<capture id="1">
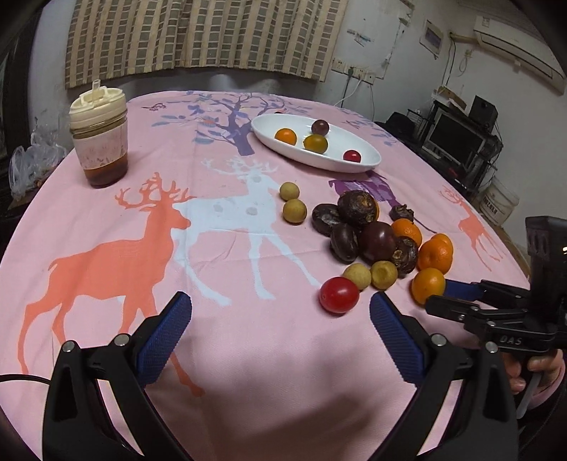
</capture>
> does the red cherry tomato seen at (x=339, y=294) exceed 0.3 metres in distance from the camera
No.
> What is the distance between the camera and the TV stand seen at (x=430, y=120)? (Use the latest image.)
1.235 metres.
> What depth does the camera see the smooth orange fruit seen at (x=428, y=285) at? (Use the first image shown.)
0.171 metres.
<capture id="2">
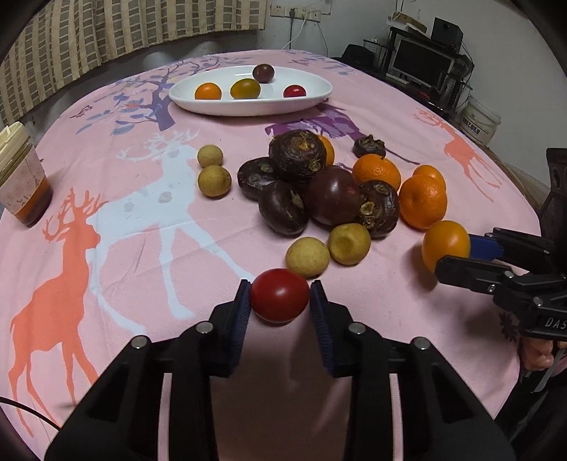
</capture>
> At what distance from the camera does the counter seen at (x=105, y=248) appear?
0.128 metres.
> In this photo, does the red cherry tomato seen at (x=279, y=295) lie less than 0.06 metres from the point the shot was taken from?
No.
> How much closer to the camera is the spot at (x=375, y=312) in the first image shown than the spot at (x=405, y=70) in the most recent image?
0.944 metres.
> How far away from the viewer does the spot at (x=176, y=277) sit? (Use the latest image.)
0.124 metres.
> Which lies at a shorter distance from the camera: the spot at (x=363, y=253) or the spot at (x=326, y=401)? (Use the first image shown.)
The spot at (x=326, y=401).
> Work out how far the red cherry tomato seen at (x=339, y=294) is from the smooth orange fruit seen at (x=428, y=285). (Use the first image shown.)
0.100 metres.
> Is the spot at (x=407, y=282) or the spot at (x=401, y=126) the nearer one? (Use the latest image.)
The spot at (x=407, y=282).
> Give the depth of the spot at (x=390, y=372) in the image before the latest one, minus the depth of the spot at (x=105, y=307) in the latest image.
0.025 metres.
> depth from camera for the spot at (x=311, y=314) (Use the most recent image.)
0.115 metres.
